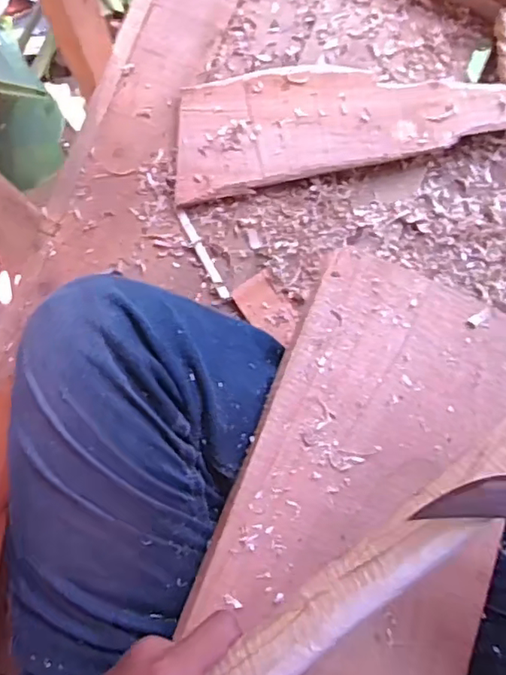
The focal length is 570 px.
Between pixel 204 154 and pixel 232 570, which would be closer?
pixel 232 570

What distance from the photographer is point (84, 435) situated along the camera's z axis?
15.11 inches

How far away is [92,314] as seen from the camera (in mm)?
380

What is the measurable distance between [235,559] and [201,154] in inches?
16.13

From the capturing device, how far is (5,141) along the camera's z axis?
119.7 cm

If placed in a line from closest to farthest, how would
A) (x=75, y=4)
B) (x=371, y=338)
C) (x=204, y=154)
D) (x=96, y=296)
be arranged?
(x=96, y=296)
(x=371, y=338)
(x=75, y=4)
(x=204, y=154)

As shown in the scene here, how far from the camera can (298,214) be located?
62.9 centimetres

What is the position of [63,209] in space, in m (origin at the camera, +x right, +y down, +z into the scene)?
(-0.206, -0.139, 0.610)

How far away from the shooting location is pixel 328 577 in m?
0.308

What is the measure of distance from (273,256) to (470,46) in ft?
1.061

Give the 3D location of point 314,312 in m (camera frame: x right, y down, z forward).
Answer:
(0.048, -0.020, 0.448)

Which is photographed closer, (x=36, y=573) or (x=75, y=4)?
(x=36, y=573)

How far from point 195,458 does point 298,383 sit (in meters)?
0.096

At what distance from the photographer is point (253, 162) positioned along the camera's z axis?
0.606m

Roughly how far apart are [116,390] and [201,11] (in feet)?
1.534

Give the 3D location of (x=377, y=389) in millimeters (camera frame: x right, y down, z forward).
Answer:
(96, 40, 447)

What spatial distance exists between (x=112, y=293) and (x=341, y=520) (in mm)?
233

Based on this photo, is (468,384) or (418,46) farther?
(418,46)

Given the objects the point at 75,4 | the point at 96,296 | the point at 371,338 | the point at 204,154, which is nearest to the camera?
the point at 96,296

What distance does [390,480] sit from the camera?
434 millimetres

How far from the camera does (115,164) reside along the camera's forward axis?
0.616 metres

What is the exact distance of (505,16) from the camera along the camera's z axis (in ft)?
1.990

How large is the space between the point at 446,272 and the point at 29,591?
0.512 meters
